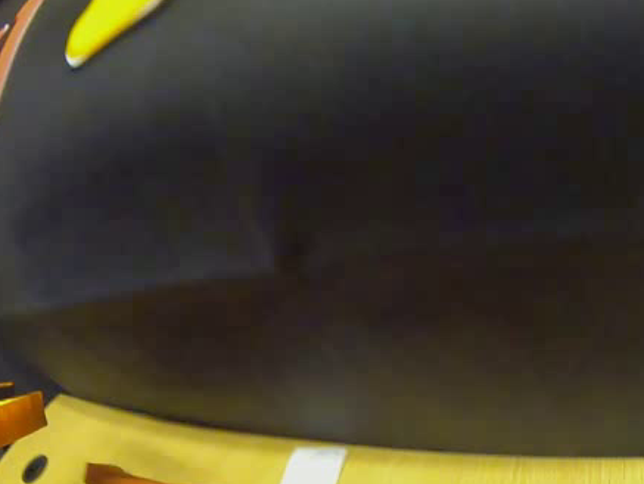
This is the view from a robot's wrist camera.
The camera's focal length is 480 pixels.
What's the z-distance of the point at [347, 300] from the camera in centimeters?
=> 24.6 cm
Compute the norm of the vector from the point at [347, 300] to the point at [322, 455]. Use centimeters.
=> 16.5 cm
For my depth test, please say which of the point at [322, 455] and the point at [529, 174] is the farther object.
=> the point at [322, 455]
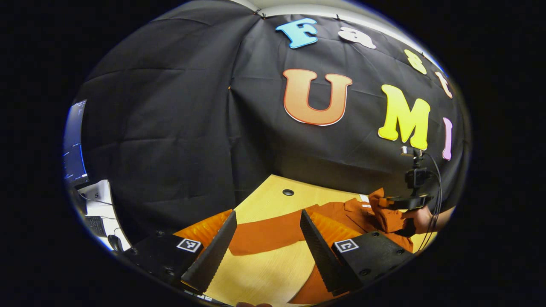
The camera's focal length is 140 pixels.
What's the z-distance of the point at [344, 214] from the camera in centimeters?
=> 44.7 cm
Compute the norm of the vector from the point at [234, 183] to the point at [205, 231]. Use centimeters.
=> 69.1 cm
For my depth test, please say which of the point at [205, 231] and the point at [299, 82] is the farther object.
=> the point at [299, 82]
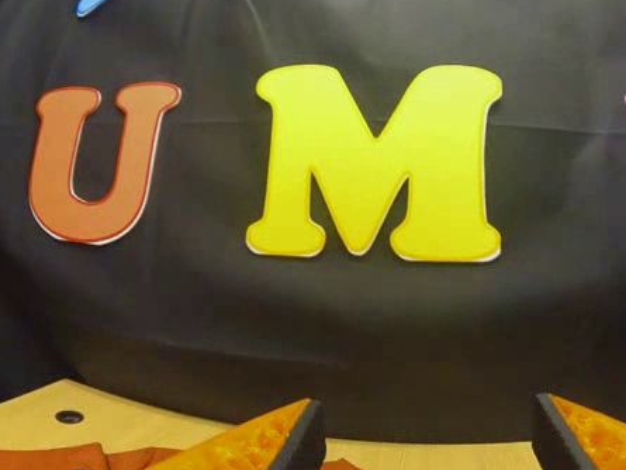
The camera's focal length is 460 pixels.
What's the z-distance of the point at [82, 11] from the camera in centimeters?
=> 71.9 cm
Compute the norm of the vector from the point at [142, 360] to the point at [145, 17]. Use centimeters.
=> 68.5 cm
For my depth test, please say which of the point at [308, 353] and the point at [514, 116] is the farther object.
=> the point at [308, 353]
